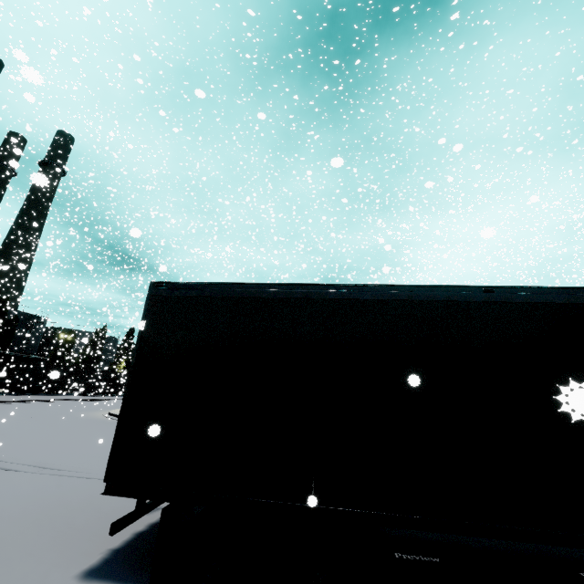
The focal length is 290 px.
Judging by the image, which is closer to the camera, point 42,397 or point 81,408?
point 81,408

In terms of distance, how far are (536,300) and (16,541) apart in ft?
25.5

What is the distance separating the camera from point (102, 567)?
361 cm

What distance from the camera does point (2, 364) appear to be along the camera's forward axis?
3719 cm

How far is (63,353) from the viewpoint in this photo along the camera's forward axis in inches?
2279

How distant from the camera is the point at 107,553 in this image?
3.91m

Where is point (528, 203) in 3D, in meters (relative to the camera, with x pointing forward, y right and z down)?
(6.35, 5.15, -1.93)

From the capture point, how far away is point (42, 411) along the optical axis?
23.2m

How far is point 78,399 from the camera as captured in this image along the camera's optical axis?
37.3m

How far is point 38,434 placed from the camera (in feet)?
44.0

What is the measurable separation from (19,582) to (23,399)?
38832mm

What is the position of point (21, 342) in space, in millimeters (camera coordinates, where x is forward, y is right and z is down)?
(52875, -48992, 9171)

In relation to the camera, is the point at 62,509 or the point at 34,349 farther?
the point at 34,349

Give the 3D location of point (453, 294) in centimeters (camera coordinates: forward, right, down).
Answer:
(399, 221, 3)

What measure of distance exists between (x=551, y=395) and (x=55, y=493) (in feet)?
28.5

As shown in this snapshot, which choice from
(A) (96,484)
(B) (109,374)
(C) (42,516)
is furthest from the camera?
(B) (109,374)

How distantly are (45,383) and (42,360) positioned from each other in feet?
13.5

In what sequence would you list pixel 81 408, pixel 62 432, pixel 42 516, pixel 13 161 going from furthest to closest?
1. pixel 81 408
2. pixel 62 432
3. pixel 42 516
4. pixel 13 161

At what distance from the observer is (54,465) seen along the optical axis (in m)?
7.64

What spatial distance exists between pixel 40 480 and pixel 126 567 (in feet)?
15.4

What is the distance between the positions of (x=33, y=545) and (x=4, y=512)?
5.36 feet

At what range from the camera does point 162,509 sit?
3533mm

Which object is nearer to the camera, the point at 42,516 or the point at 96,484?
the point at 42,516
